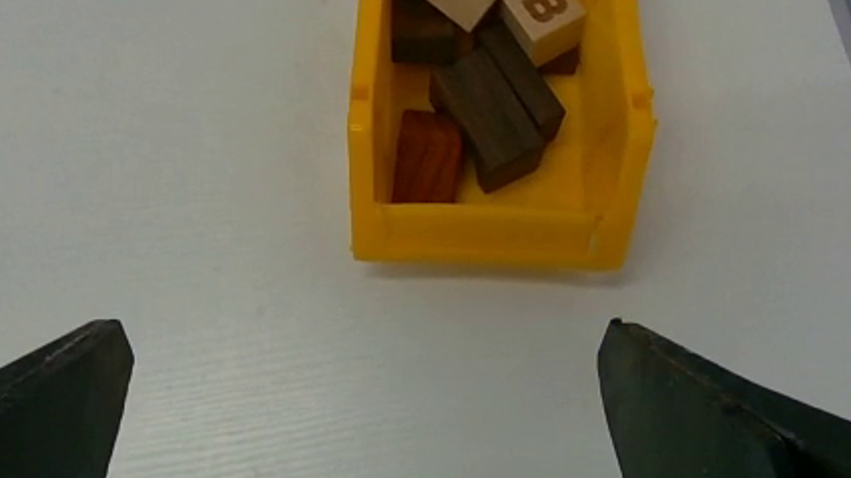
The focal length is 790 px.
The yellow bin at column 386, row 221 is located 19.1 cm from the end effector's fingertips.
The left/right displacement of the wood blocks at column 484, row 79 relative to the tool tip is 5.7 cm right.
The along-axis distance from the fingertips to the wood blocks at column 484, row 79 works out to 21.2 cm.
